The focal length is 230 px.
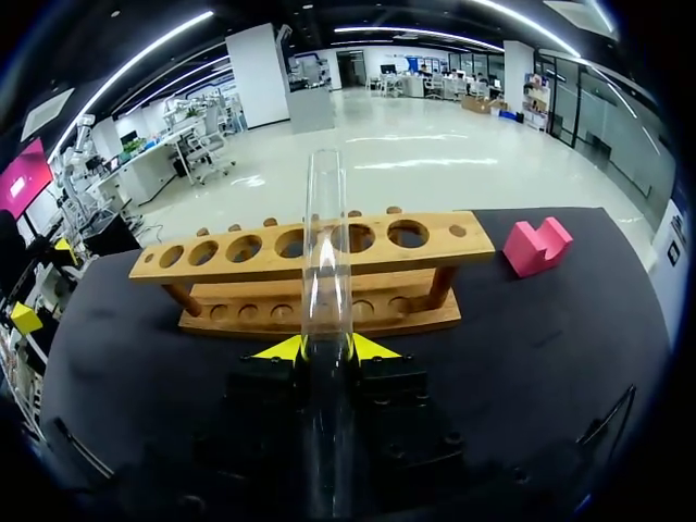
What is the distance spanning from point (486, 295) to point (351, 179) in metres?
1.956

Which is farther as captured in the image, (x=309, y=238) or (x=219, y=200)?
(x=219, y=200)

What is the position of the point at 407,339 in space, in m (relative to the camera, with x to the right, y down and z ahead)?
(0.053, 0.063, 0.154)

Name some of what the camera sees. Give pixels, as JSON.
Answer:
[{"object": "clear glass test tube", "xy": [325, 240]}, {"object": "pink block", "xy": [536, 245]}]

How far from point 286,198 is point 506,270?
1874mm

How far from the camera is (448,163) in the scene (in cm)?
210.4

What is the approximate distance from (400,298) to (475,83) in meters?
7.053

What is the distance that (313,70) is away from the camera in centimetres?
435.4

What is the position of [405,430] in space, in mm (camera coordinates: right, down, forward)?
(21, 53, 51)

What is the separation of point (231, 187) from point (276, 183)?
0.559 m

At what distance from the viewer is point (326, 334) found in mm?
87

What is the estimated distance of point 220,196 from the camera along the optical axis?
2.130m

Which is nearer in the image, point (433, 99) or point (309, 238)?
point (309, 238)

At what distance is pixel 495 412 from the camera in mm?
99

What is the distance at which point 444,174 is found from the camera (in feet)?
6.376

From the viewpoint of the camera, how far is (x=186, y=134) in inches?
96.97

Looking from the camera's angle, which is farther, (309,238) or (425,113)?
(425,113)

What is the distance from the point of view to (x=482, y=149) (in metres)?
2.401
